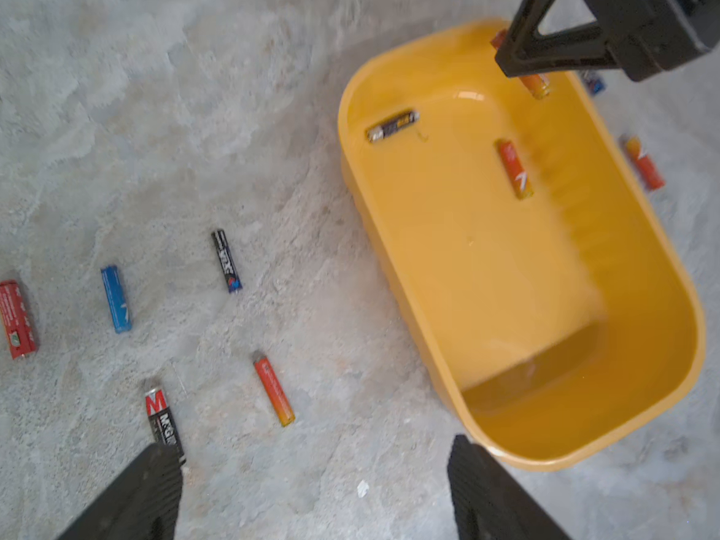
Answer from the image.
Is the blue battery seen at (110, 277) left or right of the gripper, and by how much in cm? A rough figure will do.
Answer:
14 cm left
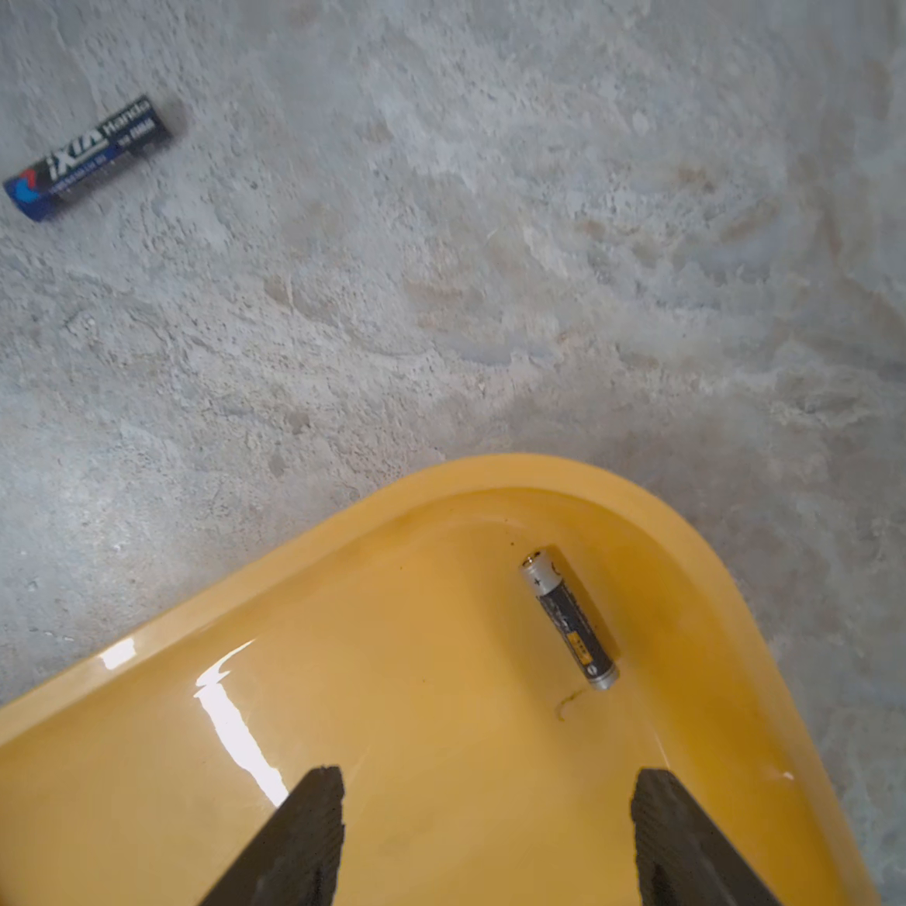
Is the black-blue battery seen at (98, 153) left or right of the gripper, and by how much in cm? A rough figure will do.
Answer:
11 cm left
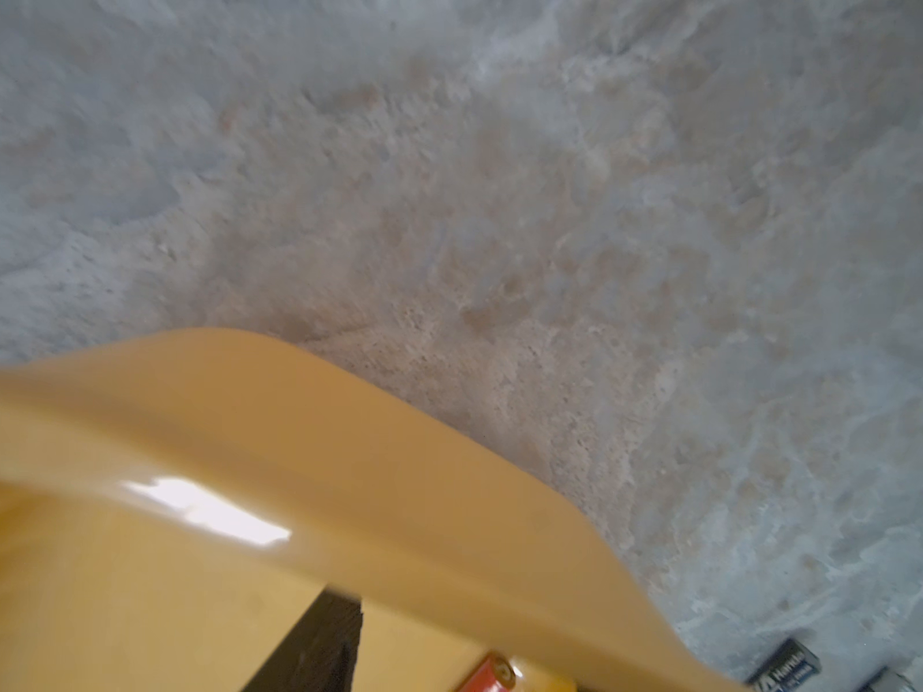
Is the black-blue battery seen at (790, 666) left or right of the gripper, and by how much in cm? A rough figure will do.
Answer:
12 cm right
